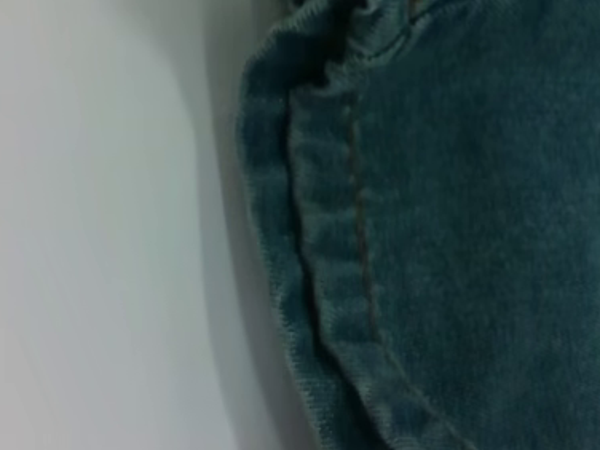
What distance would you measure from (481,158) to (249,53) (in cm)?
6.0

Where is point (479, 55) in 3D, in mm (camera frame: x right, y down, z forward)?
(40, -38, 214)

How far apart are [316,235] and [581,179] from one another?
7.7 cm

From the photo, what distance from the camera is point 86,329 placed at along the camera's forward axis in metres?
0.17

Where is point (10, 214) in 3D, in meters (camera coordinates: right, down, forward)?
(-0.049, -0.002, 0.166)

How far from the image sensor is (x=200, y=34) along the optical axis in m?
0.19

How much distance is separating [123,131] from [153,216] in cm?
1.6

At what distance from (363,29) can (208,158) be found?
0.04 meters

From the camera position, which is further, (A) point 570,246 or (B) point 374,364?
(A) point 570,246

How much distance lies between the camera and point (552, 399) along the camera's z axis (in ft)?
0.72

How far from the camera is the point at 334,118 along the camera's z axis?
0.652ft

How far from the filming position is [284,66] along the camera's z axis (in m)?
0.19

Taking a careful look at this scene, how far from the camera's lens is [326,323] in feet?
0.63

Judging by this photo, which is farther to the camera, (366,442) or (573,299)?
(573,299)

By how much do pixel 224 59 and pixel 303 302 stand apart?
5.1cm

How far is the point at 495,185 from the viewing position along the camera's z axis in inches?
8.68

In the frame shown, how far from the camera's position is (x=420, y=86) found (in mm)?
212

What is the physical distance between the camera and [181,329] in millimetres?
179

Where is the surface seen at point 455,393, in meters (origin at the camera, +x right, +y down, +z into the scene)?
(0.033, 0.036, 0.206)

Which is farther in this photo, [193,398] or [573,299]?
[573,299]
